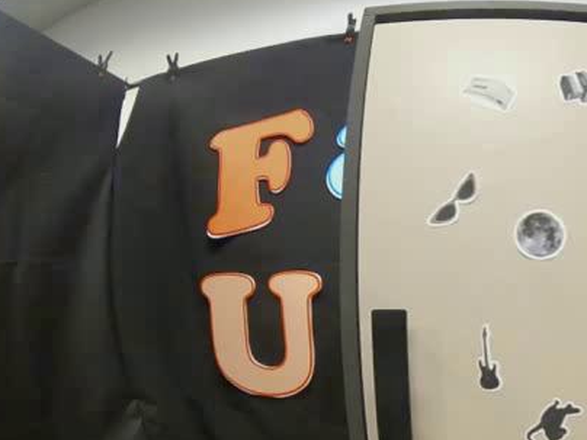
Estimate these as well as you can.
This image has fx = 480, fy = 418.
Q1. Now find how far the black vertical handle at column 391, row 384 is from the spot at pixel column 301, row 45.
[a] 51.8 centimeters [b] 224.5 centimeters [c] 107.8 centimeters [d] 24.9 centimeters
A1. [c] 107.8 centimeters

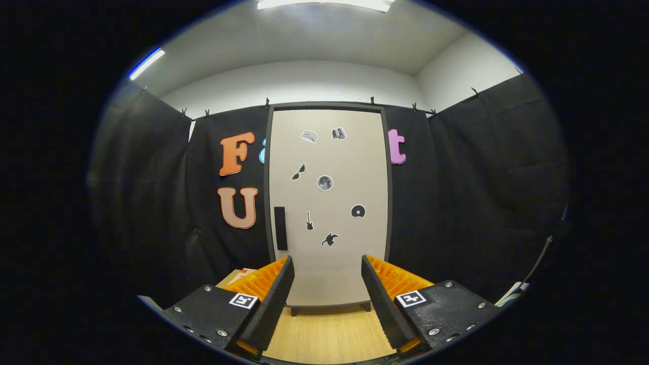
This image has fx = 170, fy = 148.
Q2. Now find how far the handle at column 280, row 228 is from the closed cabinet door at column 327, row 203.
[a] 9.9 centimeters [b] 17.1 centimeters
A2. [b] 17.1 centimeters

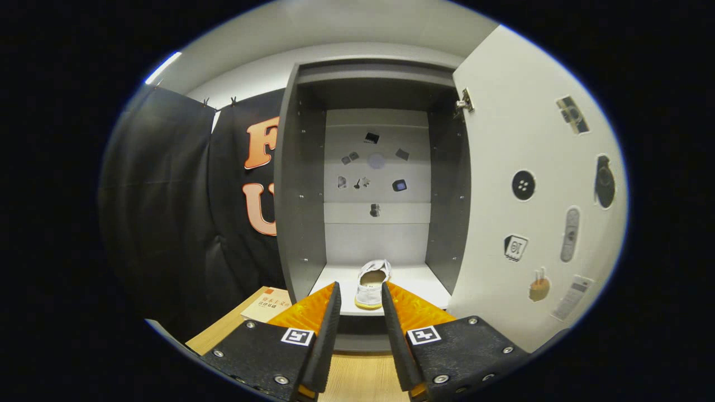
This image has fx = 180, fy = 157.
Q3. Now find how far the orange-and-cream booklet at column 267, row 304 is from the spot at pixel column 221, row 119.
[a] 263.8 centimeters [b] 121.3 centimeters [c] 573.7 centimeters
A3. [b] 121.3 centimeters

